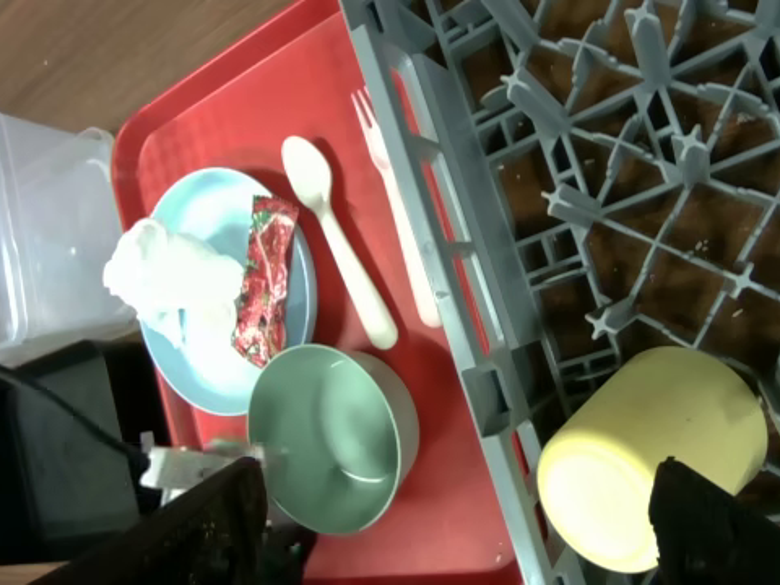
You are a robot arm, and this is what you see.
Say whether the arm needs to shift left or right to align with the teal bowl at [325, 439]. Answer: left
After a 40 centimeters push forward along its pointing axis, is the end effector still shy of the teal bowl at [325, 439]? Answer: No.
